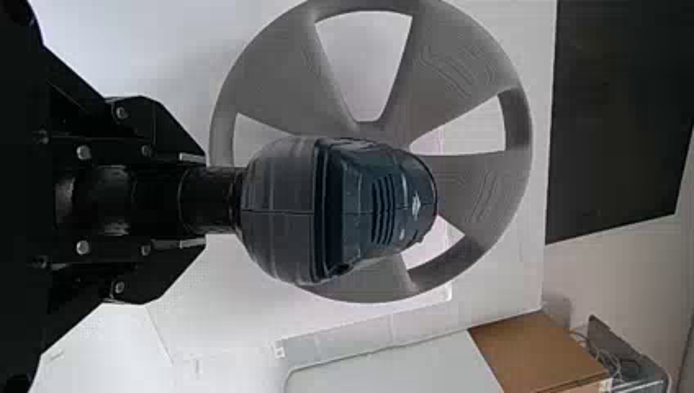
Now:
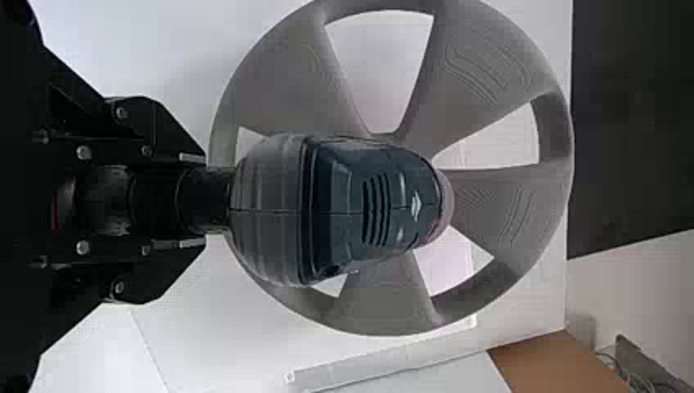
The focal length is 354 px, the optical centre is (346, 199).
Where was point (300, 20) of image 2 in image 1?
[293, 18]
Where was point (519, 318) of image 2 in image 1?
[499, 299]
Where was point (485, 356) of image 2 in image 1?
[466, 334]
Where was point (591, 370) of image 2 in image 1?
[564, 347]
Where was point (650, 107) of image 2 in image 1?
[625, 99]
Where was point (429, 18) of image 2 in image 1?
[408, 19]
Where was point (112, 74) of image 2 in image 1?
[115, 64]
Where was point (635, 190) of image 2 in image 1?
[610, 179]
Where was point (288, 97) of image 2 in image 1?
[282, 89]
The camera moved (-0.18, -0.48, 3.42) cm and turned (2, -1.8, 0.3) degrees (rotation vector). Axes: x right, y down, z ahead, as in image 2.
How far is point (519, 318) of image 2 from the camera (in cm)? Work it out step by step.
Match in image 1: (499, 299)
Lens distortion: small
Without the rotation = (499, 299) rotated by (-2, 1.8, -0.3) degrees = (515, 313)
Shift in y = 313 - 318 = -5 px, too small to triangulate
Depth by eye: about 120.4 cm
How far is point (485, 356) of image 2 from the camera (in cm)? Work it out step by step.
Match in image 1: (466, 334)
Lens distortion: small
Without the rotation = (466, 334) rotated by (-2, 1.8, -0.3) degrees = (481, 349)
Shift in y = 349 - 356 = -7 px, too small to triangulate
Depth by eye: about 120.1 cm
